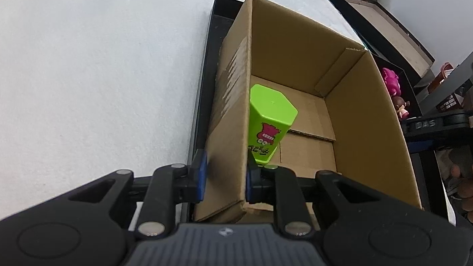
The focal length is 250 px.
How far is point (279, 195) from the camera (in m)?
0.078
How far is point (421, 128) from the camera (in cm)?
19.2
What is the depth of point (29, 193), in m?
0.147
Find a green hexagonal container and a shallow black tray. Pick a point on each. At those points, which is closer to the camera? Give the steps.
Green hexagonal container: at (270, 120), depth ≈ 18.9 cm
Shallow black tray: at (201, 113), depth ≈ 21.7 cm
Depths: 18.9 < 21.7
Answer: green hexagonal container
